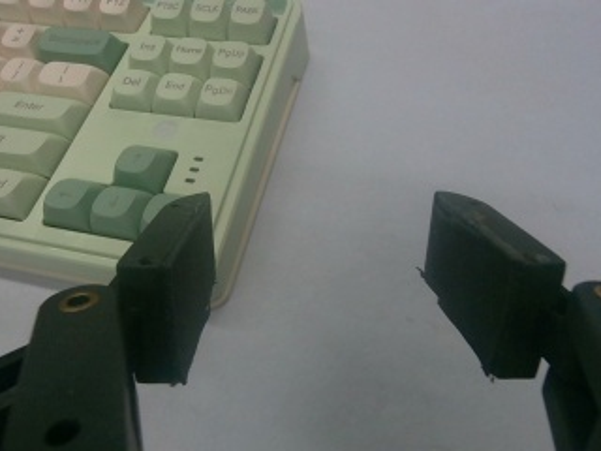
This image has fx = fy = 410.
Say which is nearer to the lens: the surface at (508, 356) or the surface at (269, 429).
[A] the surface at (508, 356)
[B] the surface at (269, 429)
A
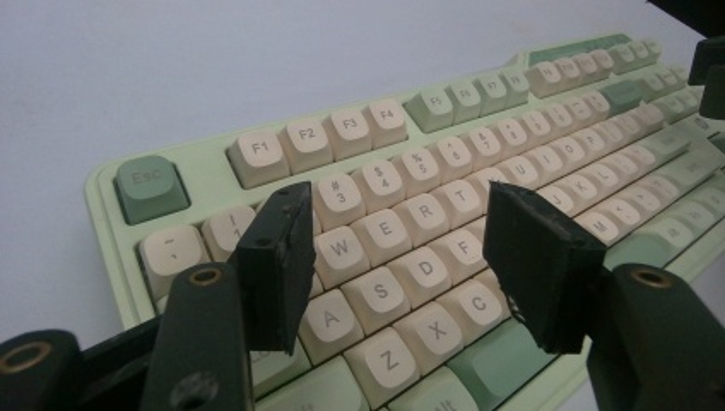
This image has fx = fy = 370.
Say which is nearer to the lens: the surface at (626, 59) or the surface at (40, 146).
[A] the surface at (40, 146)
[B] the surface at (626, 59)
A
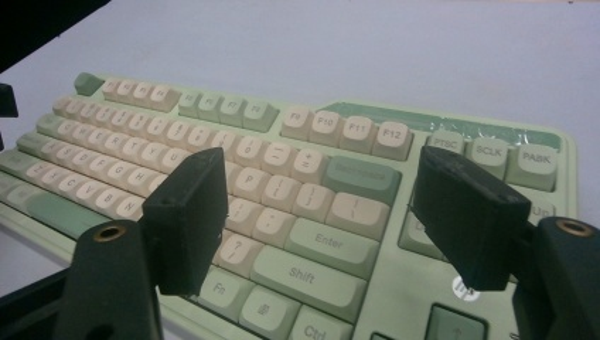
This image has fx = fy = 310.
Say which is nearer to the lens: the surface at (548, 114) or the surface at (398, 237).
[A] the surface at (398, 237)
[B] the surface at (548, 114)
A
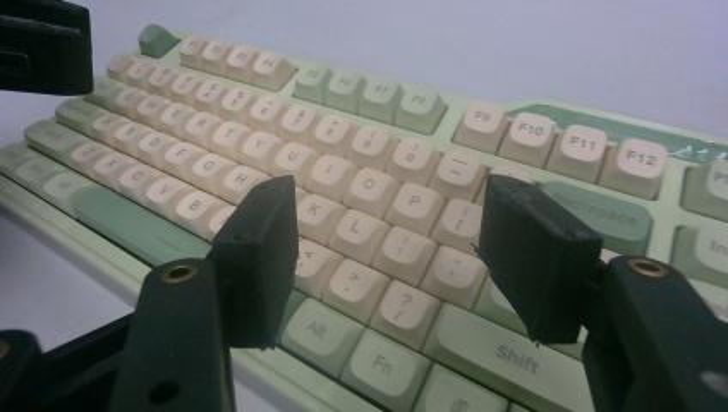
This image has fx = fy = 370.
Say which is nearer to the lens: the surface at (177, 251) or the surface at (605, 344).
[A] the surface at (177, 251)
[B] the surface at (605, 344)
B
